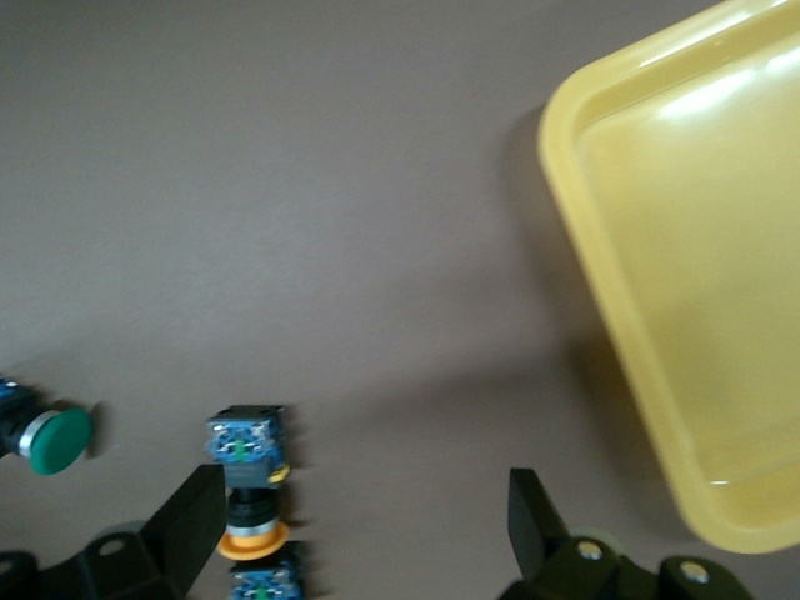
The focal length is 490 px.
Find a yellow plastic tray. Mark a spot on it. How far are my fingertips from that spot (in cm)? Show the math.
Where the fingertips would meet: at (371, 478), depth ≈ 16.4 cm
Yellow plastic tray: at (670, 138), depth ≈ 25.6 cm
Ahead = object depth - fingertip depth = 25.6 - 16.4 = 9.2 cm
Right of the fingertips ≈ 15.3 cm
Down from the fingertips ≈ -14.7 cm
Distance = sqrt(ahead^2 + right^2 + down^2) = sqrt(9.2^2 + 15.3^2 + (-14.7)^2) = 23.1 cm
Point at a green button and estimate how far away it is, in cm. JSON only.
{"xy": [63, 438], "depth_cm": 27.7}
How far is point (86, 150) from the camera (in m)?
0.28
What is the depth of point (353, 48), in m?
0.26
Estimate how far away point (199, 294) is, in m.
0.28
